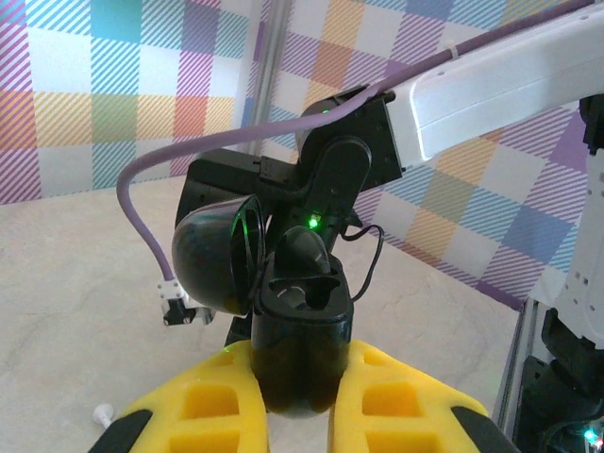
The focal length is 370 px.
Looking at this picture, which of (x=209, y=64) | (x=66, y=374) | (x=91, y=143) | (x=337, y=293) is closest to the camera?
(x=337, y=293)

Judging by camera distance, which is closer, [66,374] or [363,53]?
[66,374]

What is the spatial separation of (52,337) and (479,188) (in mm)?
735

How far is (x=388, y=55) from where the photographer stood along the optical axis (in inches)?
30.27

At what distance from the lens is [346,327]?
7.1 centimetres

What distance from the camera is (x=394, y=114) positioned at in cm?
23.8

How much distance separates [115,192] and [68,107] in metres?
0.161

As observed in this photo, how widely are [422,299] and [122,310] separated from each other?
1.506ft

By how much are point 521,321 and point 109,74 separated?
2.729 feet

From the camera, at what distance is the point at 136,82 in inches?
26.62

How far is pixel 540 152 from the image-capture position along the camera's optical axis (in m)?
0.660

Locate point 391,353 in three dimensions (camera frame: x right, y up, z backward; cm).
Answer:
(12.5, -16.6, -48.7)

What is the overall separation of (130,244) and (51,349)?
21.0 cm

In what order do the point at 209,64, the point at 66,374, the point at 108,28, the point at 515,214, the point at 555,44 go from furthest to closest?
the point at 209,64
the point at 515,214
the point at 108,28
the point at 66,374
the point at 555,44

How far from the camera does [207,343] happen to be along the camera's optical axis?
426 mm

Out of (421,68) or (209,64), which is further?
(209,64)

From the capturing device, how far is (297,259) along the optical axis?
0.086 meters

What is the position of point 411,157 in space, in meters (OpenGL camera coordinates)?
(0.079, 0.048, -0.252)

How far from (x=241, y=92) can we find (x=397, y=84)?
0.731m

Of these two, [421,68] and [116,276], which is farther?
[116,276]

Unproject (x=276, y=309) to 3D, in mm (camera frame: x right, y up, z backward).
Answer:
(-4, -15, -68)

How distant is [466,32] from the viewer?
68.0cm

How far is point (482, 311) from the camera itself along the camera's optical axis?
63.5cm
